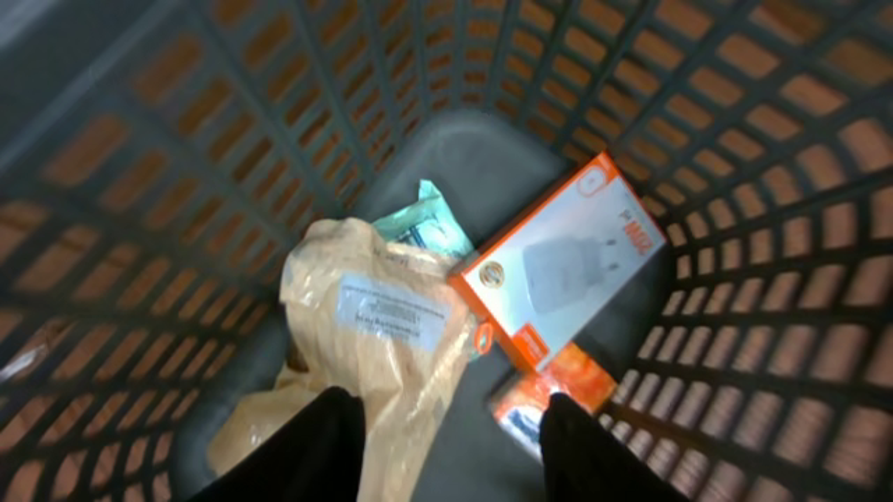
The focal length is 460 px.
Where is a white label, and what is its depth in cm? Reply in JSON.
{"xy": [388, 313], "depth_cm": 27.9}
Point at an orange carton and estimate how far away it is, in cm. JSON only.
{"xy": [547, 274], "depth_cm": 28.5}
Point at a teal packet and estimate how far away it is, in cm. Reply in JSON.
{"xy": [423, 225], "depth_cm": 32.0}
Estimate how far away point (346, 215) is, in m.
0.33
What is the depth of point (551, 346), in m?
0.28
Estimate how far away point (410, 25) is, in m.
0.25
